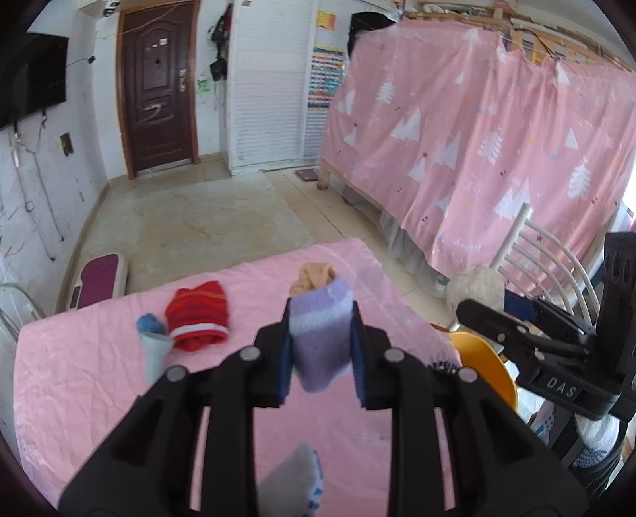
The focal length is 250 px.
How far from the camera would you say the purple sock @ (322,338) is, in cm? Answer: 8.8 cm
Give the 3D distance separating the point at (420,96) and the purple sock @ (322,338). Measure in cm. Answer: 151.0 cm
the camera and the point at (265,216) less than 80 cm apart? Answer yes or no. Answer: no
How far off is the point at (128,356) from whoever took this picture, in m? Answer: 0.182 m
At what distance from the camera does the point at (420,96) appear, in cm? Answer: 112.9 cm
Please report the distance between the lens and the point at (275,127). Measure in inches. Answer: 84.0 in
